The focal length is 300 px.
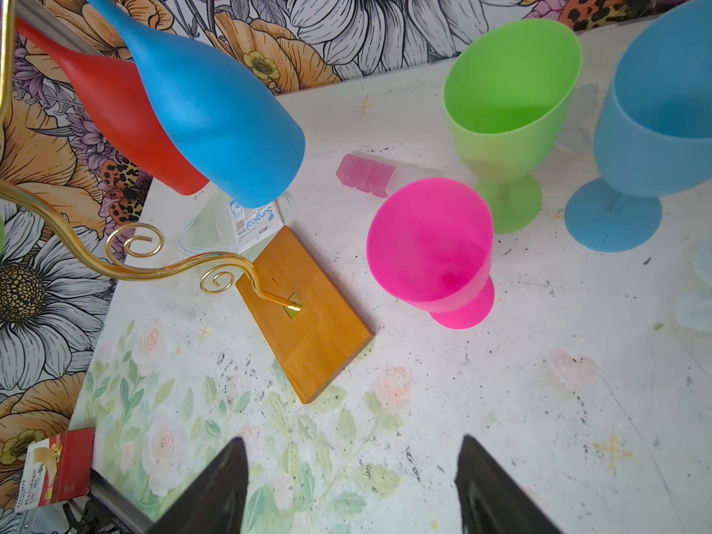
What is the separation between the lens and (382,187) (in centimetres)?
40.6

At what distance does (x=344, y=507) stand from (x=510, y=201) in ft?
1.231

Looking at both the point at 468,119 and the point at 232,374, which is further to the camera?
the point at 232,374

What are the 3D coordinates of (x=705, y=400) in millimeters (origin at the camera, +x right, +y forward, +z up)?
(282, 241, -100)

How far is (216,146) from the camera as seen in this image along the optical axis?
20.7 centimetres

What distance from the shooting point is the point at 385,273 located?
22.2 centimetres

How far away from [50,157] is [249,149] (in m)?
0.646

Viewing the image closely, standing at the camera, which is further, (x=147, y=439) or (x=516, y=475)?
(x=147, y=439)

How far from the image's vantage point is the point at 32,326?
0.557 meters

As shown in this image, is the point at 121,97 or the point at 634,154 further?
the point at 121,97

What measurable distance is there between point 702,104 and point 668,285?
14.0 centimetres

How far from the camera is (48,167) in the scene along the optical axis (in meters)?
0.579

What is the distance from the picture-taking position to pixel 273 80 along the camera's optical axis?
0.581 metres

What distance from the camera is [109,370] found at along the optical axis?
575 mm

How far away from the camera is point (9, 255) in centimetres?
52.9

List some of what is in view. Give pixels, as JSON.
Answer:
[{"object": "pink glass", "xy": [429, 250]}]

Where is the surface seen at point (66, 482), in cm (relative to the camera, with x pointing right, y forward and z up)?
(-48.3, 47.9, -33.4)

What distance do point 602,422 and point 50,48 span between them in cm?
51.7
